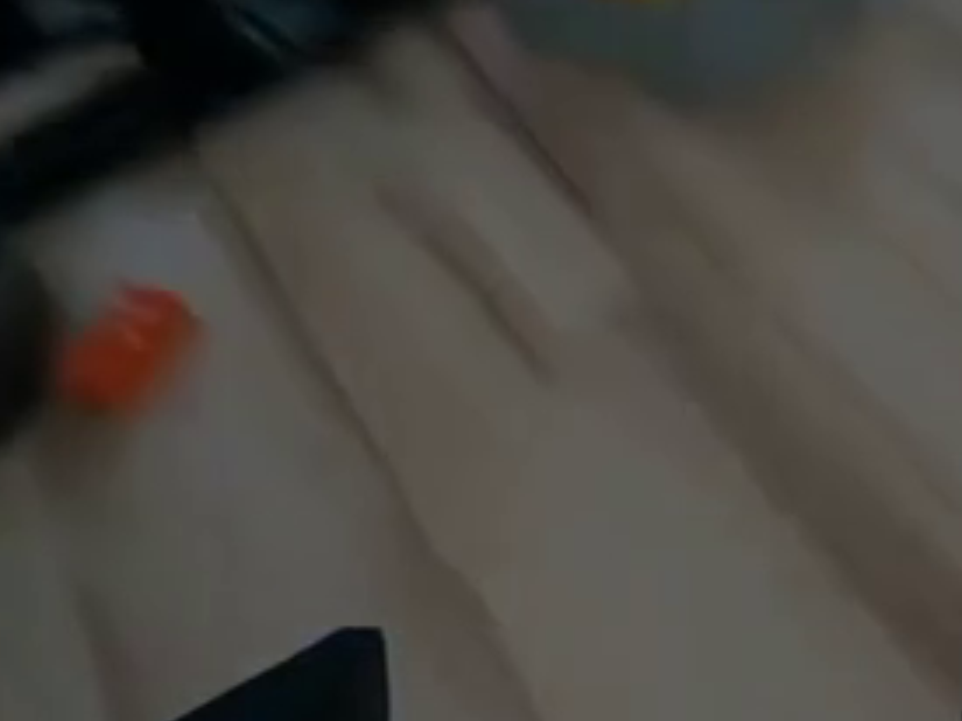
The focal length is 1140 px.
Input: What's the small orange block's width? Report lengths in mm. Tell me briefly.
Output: The small orange block has a width of 47 millimetres.
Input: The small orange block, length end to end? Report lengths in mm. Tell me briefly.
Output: End to end, the small orange block spans about 74 millimetres.
